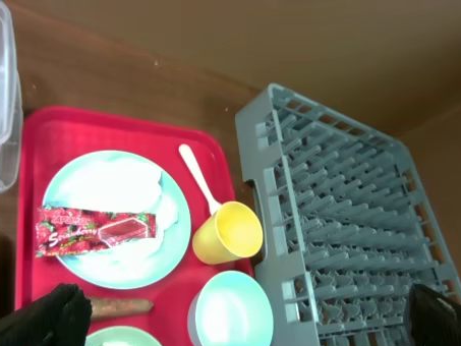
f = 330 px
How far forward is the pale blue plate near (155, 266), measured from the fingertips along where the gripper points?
Estimated 26.6 cm.
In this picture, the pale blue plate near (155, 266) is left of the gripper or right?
Left, that's it.
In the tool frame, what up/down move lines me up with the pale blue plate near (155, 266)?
You'd move 21.0 cm down.
